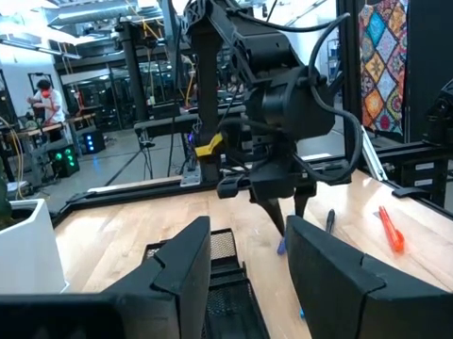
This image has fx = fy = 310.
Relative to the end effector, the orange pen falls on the right.
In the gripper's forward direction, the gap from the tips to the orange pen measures 28.4 cm.
